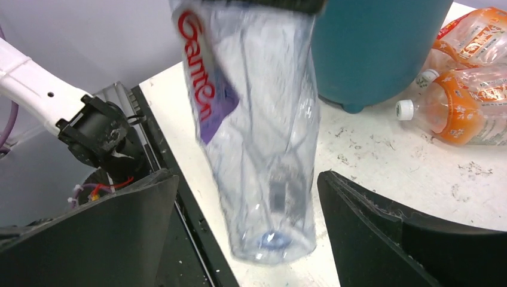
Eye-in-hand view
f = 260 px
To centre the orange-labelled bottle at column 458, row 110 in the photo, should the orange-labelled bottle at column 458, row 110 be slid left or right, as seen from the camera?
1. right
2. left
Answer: 2
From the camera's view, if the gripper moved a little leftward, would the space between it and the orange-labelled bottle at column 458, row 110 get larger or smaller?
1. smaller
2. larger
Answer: 2
